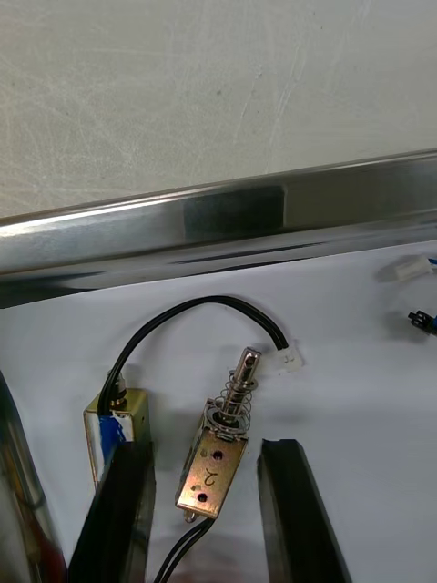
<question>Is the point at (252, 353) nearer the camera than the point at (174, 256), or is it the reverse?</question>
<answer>The point at (174, 256).</answer>
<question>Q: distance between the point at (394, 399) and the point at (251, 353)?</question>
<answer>Roughly 4.8 cm.</answer>
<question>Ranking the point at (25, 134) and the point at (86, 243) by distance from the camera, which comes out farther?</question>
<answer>The point at (25, 134).</answer>
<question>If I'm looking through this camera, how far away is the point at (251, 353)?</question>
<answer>Roughly 10.8 cm.</answer>
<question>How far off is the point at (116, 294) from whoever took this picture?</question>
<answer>Roughly 10.9 cm.</answer>
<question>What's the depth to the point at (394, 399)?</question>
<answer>Roughly 11.2 cm.</answer>
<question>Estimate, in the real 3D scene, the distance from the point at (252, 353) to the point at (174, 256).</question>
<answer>Roughly 4.3 cm.</answer>
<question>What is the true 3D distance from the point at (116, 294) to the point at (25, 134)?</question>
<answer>Roughly 5.3 cm.</answer>
